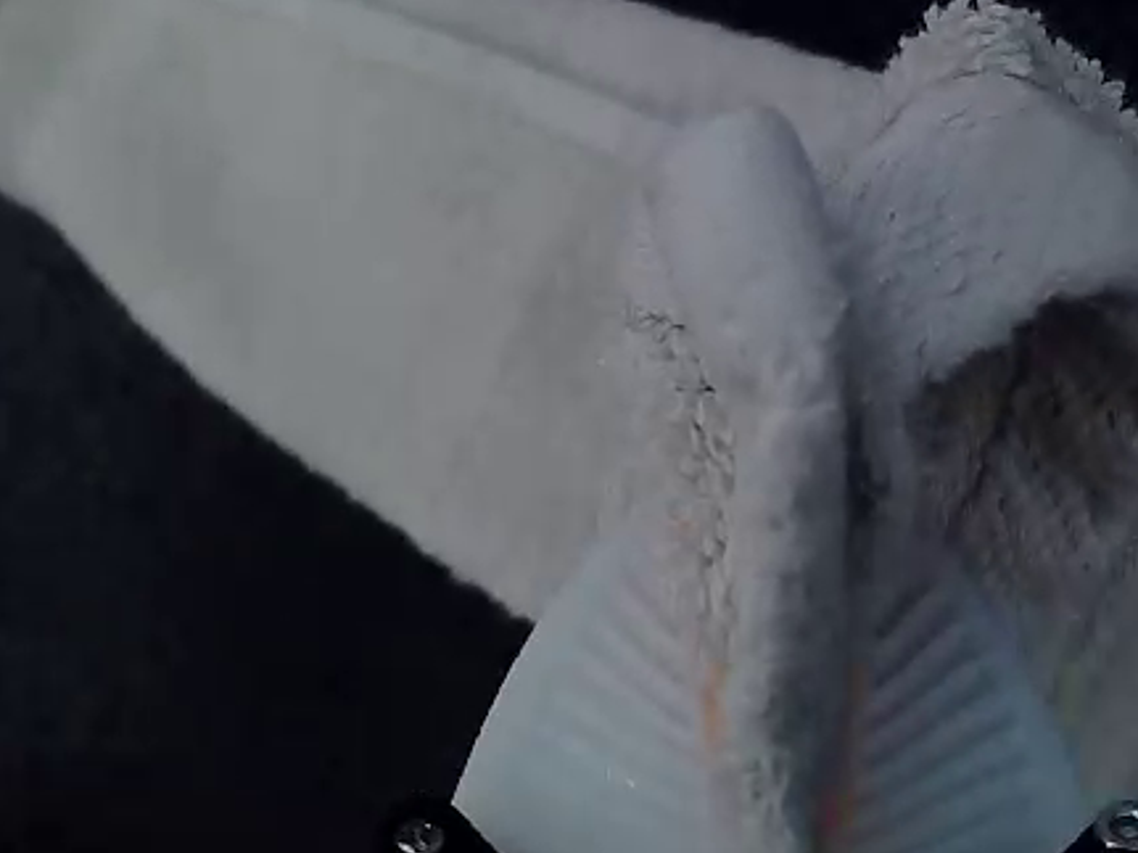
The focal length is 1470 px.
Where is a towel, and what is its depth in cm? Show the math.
Pixel: (357, 159)
Edges: (483, 584), (665, 13)
Size in the image = sqrt((665 - 483)^2 + (584 - 13)^2) = 599 px
Actual size: about 9.8 cm
Distance = focal length * actual size / size in the image = 1470 * 9.8 / 599 = 24.1 cm
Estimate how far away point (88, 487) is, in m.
0.288
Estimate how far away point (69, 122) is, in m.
0.301
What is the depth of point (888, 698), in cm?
11.4
